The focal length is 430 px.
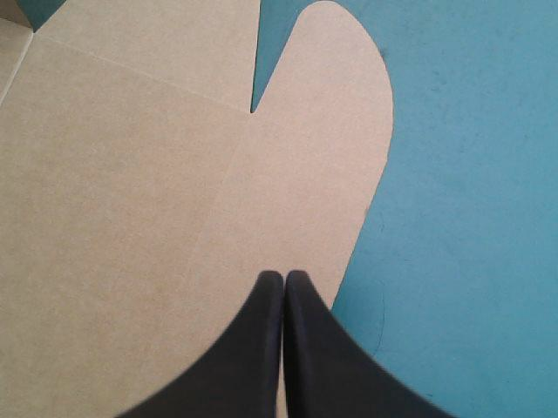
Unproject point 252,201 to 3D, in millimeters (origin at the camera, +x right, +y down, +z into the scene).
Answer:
(-18, 9, 295)

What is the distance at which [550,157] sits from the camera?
28.4 centimetres

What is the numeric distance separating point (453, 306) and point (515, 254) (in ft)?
0.168

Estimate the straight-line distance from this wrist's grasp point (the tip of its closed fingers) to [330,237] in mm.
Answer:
168

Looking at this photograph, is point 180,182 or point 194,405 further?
point 180,182

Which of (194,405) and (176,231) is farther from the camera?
(176,231)

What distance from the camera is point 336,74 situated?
30.5cm

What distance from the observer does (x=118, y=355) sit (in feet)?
0.944

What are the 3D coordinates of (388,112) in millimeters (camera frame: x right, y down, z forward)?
(76, -52, 296)

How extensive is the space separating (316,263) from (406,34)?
0.172 m

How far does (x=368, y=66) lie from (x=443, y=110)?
59 millimetres

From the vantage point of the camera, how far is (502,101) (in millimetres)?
292

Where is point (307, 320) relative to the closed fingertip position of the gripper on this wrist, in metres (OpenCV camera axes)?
(0.005, -0.004, -0.032)

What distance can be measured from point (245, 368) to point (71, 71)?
315 mm

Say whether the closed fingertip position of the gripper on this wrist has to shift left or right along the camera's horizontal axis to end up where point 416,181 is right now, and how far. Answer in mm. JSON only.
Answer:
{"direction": "right", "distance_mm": 91}

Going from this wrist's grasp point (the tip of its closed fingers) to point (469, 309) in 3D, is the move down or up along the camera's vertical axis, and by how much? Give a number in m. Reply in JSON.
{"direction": "down", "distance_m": 0.044}

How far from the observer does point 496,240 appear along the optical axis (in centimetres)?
27.9

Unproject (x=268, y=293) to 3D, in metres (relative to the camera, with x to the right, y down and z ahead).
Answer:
(-0.002, 0.025, 0.102)

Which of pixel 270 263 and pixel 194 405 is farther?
pixel 270 263

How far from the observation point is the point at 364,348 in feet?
0.904

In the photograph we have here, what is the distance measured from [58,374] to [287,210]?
187mm

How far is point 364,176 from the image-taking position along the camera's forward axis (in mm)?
291

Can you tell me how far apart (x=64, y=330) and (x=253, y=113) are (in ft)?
0.643

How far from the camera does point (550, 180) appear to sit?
0.923 feet

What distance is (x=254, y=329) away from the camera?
0.086 m
